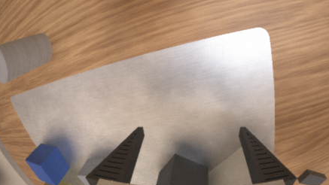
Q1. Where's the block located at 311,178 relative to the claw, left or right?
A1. right

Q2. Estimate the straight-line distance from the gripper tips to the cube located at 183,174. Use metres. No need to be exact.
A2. 0.07

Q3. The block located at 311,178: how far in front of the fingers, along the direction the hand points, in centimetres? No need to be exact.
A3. 1

